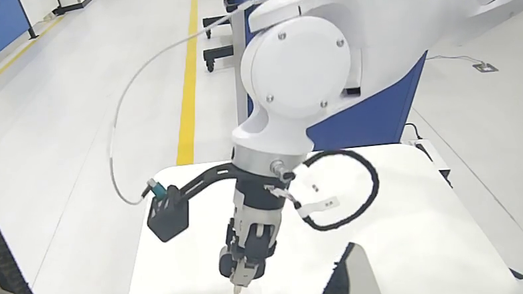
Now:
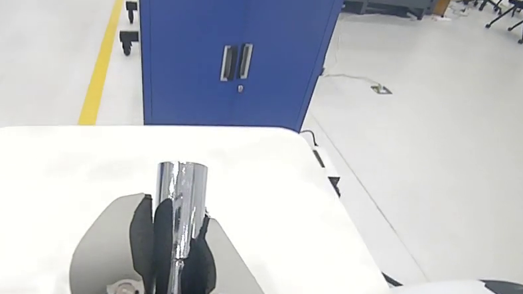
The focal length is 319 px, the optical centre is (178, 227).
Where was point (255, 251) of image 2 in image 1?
[398, 255]
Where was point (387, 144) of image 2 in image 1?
[498, 127]
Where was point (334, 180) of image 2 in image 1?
[445, 173]
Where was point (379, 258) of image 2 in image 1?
[504, 252]
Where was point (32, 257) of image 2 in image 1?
hidden
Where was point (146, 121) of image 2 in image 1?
hidden
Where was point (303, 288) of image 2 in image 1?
[444, 283]
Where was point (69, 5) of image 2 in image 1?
[149, 31]
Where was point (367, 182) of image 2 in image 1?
[480, 172]
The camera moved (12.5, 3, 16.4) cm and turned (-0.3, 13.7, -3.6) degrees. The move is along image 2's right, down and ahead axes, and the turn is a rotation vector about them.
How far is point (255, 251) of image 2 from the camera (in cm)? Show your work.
In image 1: (398, 255)
Lens distortion: too large to triangulate
Estimated depth ≈ 40.9 cm
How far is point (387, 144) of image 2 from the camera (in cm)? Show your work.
In image 1: (498, 127)
Lens distortion: too large to triangulate
Estimated depth ≈ 177.6 cm
